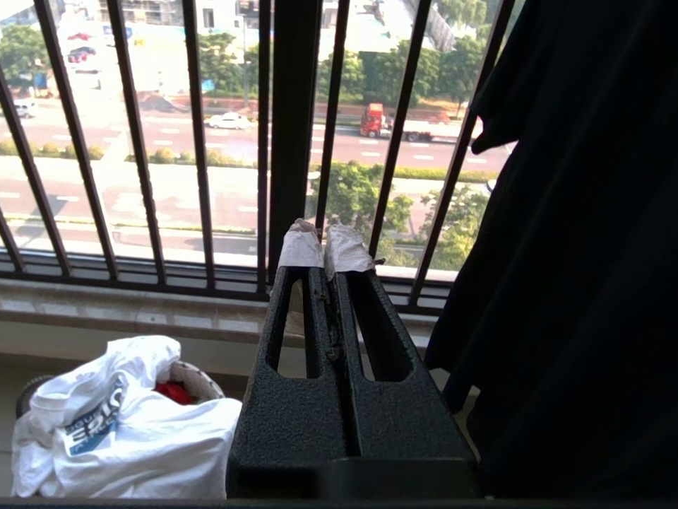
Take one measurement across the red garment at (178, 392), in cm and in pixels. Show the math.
Real span ≈ 7.3 cm
Edge pixels: (162, 383), (193, 400)
Span in pixels = √((193 - 162)² + (400 - 383)²) = 35 px
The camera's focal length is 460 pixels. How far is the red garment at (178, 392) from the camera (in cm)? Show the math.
Depth = focal length × real span / span in pixels = 460 × 7.3 / 35 = 95.9 cm
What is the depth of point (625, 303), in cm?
34.2
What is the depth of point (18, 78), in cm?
88.7
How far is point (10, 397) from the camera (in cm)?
130.5
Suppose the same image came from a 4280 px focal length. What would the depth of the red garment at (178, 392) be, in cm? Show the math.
Depth = focal length × real span / span in pixels = 4280 × 7.3 / 35 = 892.7 cm
